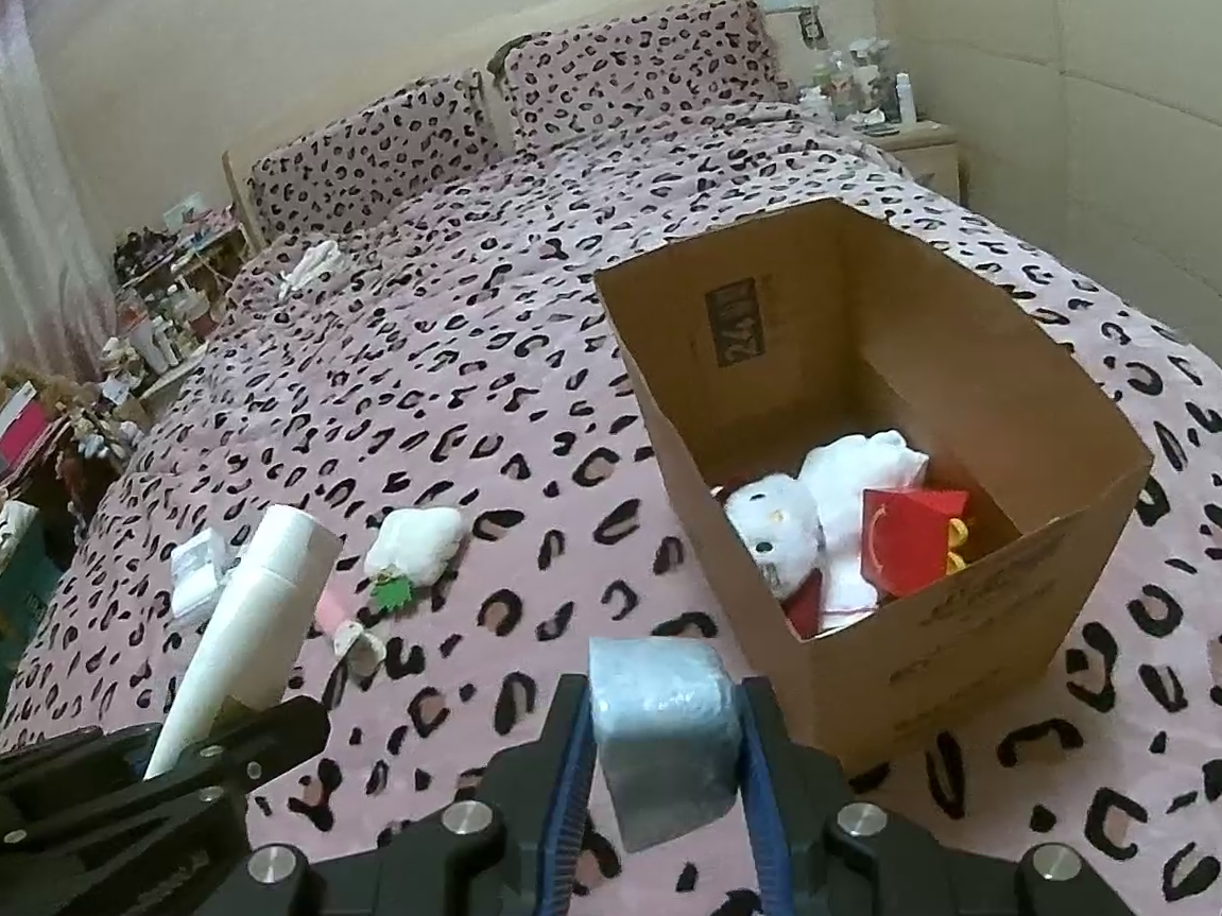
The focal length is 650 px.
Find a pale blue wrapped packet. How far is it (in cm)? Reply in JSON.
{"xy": [667, 732], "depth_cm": 9.3}
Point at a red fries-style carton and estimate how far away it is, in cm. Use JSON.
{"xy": [914, 525], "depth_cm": 30.1}
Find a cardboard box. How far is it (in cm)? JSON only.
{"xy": [993, 397], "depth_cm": 26.6}
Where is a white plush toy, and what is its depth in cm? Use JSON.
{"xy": [806, 523], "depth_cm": 33.1}
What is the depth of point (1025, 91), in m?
1.055
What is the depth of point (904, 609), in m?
0.174
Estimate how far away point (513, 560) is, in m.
0.427
